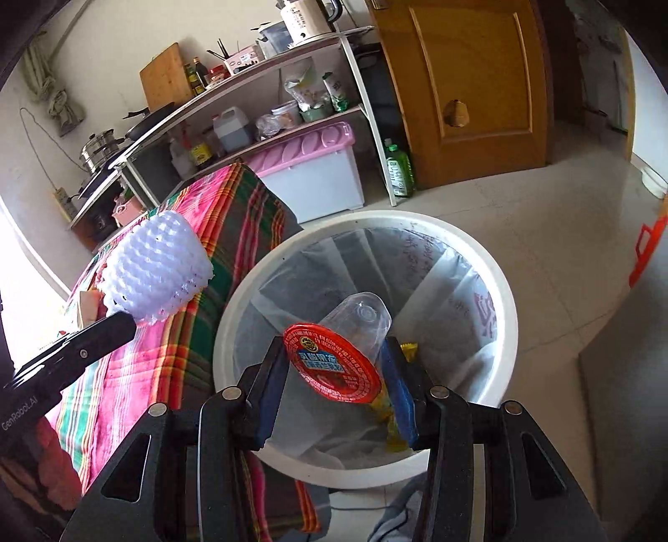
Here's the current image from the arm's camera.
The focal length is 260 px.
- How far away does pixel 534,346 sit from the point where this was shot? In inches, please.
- Around 19.6in.
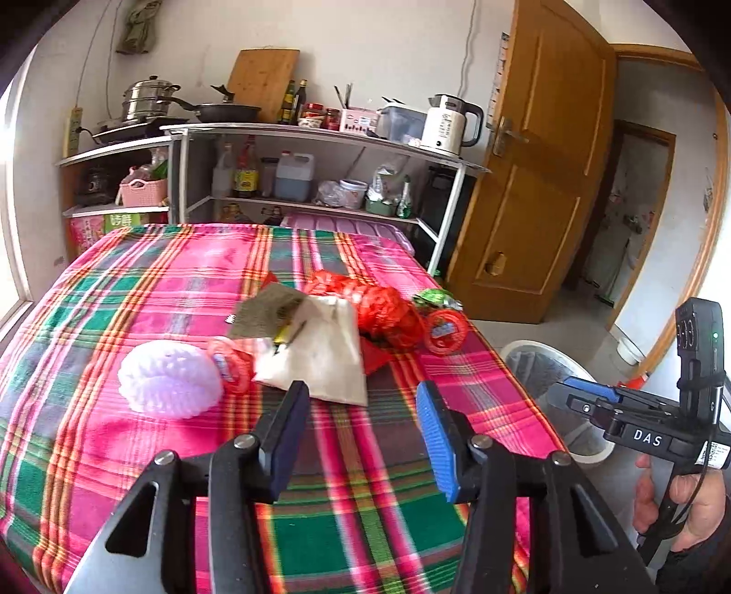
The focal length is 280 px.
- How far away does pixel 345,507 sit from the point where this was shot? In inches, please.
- Around 5.4in.
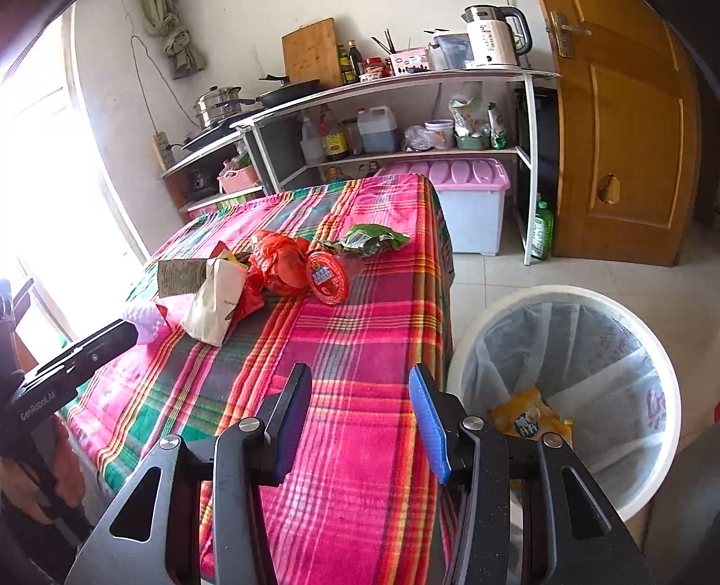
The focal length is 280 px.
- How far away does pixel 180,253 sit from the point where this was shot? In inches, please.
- Around 18.3in.
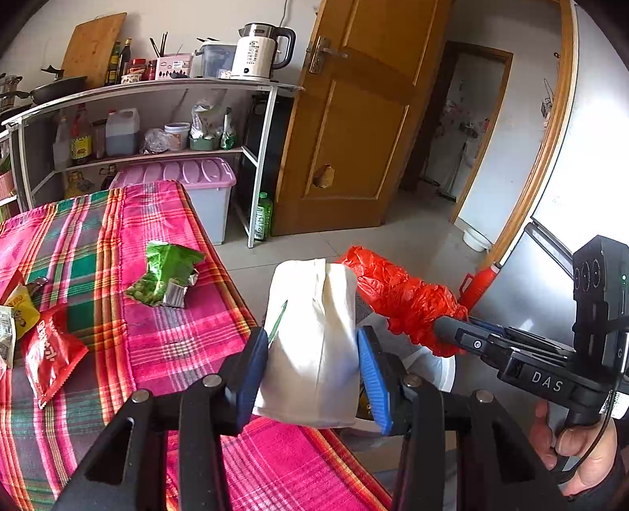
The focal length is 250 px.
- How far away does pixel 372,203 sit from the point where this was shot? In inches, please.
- Around 58.2in.
